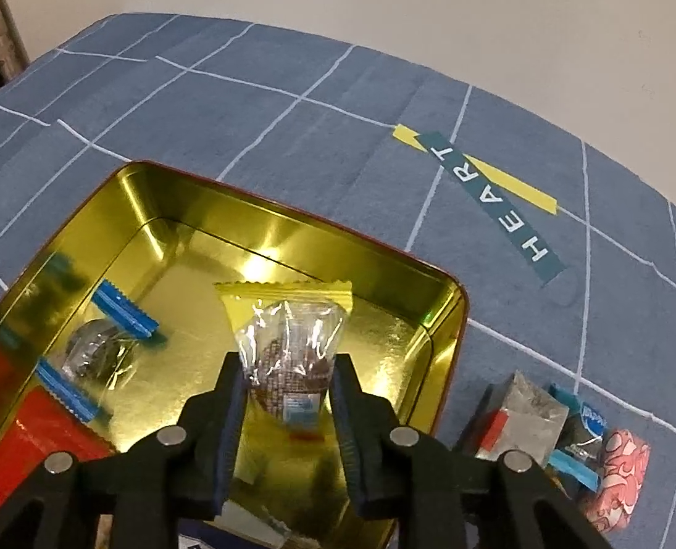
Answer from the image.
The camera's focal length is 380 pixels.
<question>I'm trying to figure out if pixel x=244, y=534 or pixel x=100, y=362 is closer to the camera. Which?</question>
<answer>Closer: pixel x=244, y=534</answer>
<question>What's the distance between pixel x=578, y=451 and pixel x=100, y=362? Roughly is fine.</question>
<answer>About 22 cm, straight-line.</answer>
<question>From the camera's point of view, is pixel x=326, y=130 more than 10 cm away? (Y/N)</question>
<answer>Y</answer>
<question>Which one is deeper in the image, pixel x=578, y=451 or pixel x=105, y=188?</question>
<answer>Farther: pixel x=105, y=188</answer>
